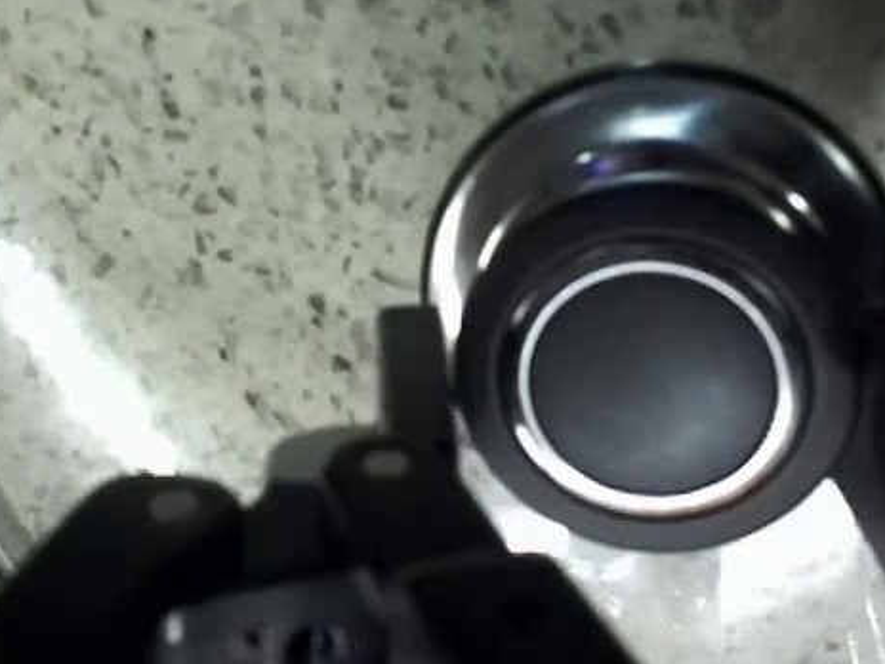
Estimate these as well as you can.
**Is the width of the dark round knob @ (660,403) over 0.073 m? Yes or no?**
no

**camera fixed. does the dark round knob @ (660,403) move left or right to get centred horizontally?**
left

